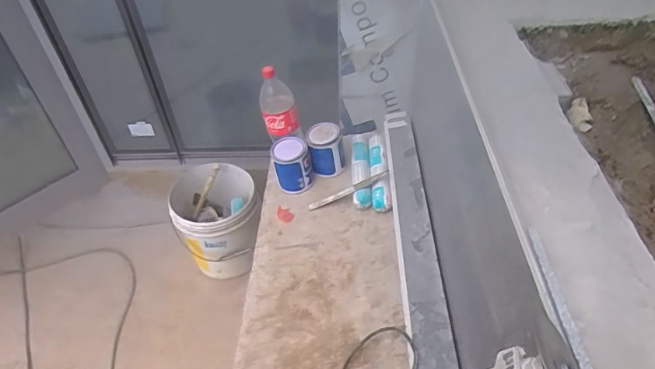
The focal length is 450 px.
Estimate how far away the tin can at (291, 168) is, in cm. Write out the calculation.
Edges: (291, 136), (291, 194)
Actual size across the line of sight ≈ 15.8 cm
Apparent size = 194 - 136 = 58 px
Depth = focal length × actual size / apparent size = 450 × 15.8 / 58 = 122.6 cm
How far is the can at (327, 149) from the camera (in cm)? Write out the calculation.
Edges: (321, 122), (330, 177)
Actual size across the line of sight ≈ 15.6 cm
Apparent size = √((330 - 321)² + (177 - 122)²) = 56 px
Depth = focal length × actual size / apparent size = 450 × 15.6 / 56 = 125.4 cm
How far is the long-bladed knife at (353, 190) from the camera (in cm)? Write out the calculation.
Edges: (308, 208), (388, 172)
Actual size across the line of sight ≈ 23.0 cm
Apparent size = √((388 - 308)² + (208 - 172)²) = 88 px
Depth = focal length × actual size / apparent size = 450 × 23.0 / 88 = 117.6 cm
